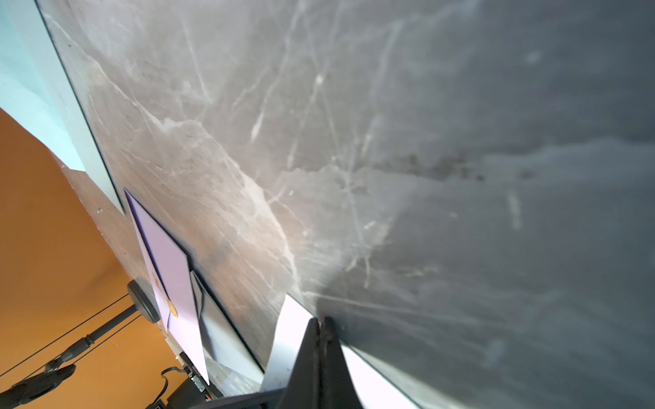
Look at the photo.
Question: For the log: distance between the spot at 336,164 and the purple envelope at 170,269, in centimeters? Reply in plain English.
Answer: A string stretched from the spot at 336,164 to the purple envelope at 170,269 would measure 22.1 centimeters.

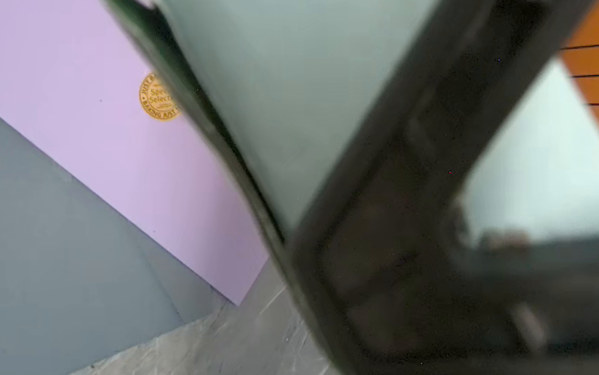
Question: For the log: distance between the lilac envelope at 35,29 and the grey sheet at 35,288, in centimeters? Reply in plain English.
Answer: A string stretched from the lilac envelope at 35,29 to the grey sheet at 35,288 would measure 10.8 centimeters.

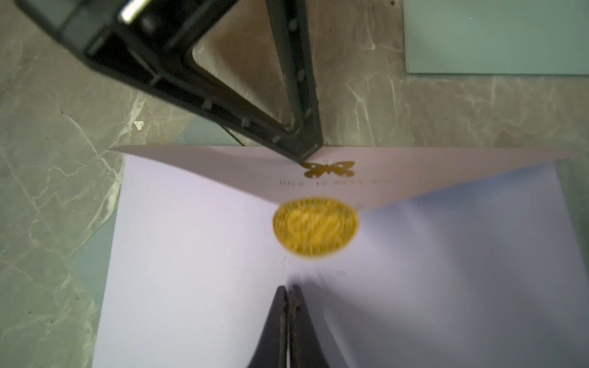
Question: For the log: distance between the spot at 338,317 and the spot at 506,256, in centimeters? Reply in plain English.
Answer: A string stretched from the spot at 338,317 to the spot at 506,256 would measure 8.1 centimeters.

